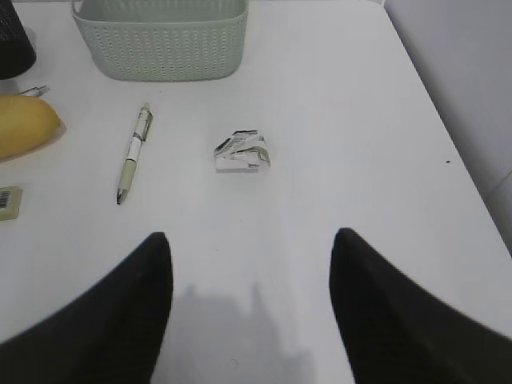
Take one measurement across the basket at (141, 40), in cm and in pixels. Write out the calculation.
Physical size ≈ 18.5 cm
Edges: (85, 40), (243, 40)
Size in the image = 243 − 85 = 158 px
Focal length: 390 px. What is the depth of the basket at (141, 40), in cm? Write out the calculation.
Distance from the camera = focal length × physical size ÷ size in the image = 390 × 18.5 ÷ 158 = 45.7 cm
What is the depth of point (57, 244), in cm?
36.5
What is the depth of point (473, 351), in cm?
6.3
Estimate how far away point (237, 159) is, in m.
0.419
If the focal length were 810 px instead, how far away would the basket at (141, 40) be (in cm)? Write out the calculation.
Distance from the camera = focal length × physical size ÷ size in the image = 810 × 18.5 ÷ 158 = 94.8 cm
